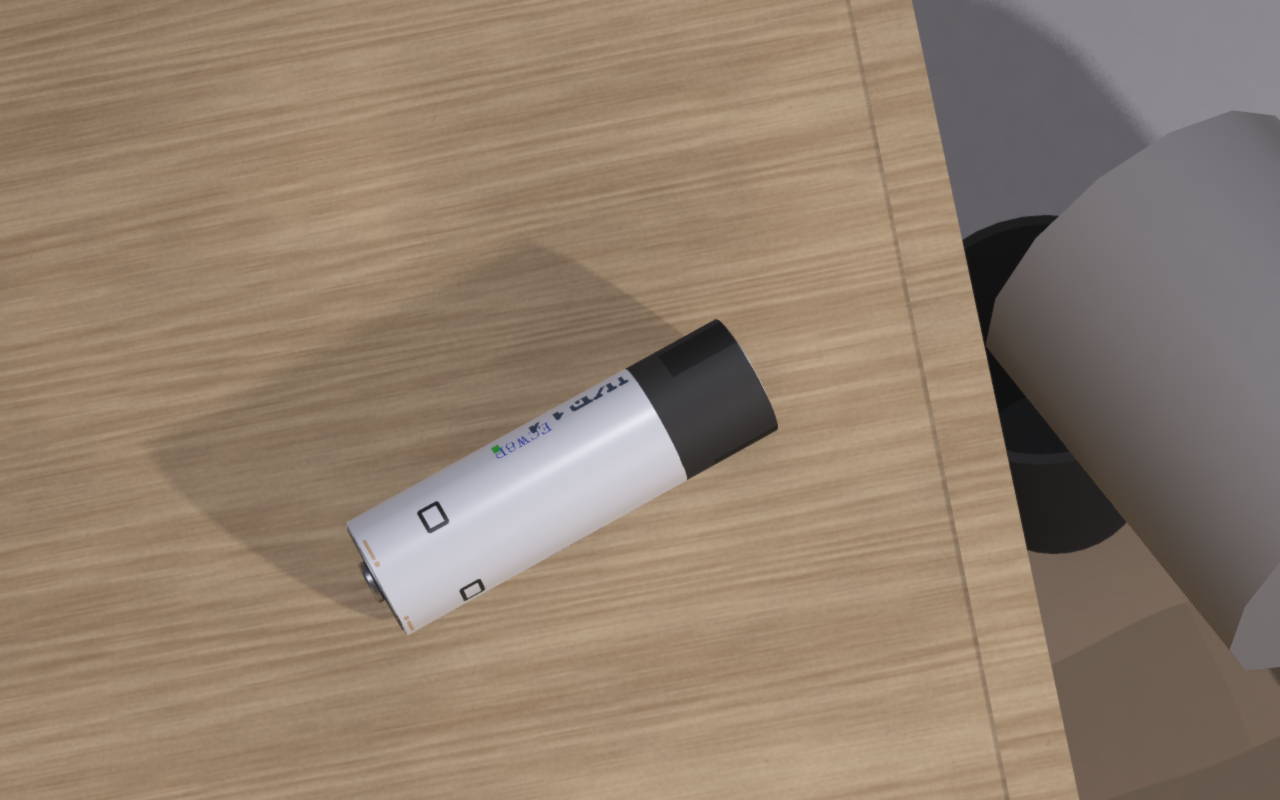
### Say the depth of the battery at x=562, y=476.
58.8cm

### checking depth order, the spot at x=978, y=267 or the spot at x=895, y=446 nearer the camera?
The spot at x=895, y=446

### In this picture, how far from the camera is the spot at x=1017, y=405?
108.4cm

### Is it the case that the spot at x=1044, y=592 is closer to the camera than the spot at x=507, y=219?
No

### Along the viewing direction, how far away is the spot at x=1090, y=514?
103.4cm

### depth of the spot at x=1094, y=484
100.9cm

### How far is the battery at x=562, y=476 to the spot at x=1044, y=592?
49.2cm

### How far is it from the spot at x=895, y=446 over to the spot at x=507, y=219?
8.2cm

